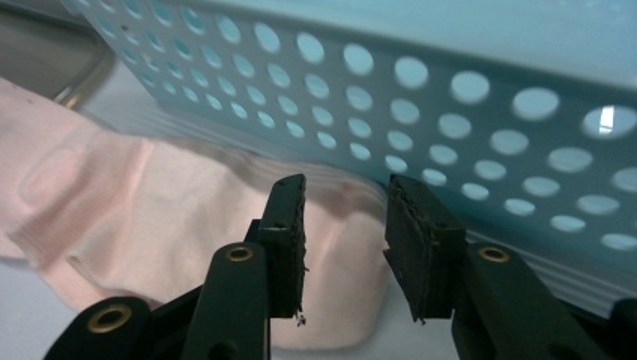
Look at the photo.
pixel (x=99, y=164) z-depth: 16.1 cm
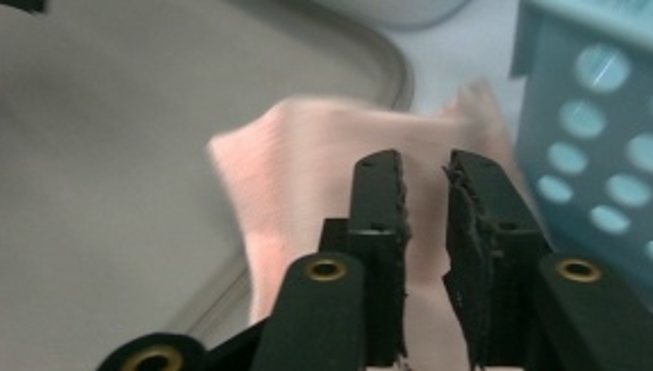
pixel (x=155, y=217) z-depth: 16.7 cm
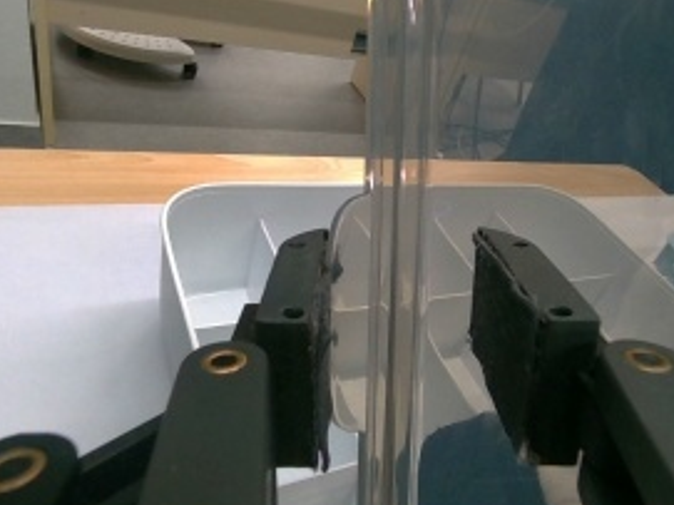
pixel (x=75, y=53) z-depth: 174.0 cm
